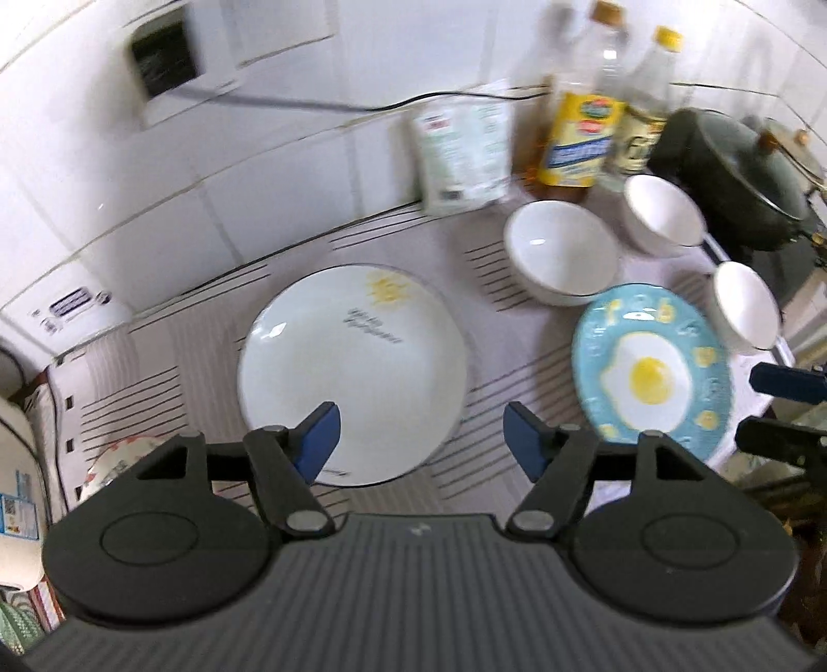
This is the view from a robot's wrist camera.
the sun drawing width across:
3.8 cm
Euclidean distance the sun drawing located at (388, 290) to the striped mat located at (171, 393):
26.3 cm
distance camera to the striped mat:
35.6 cm
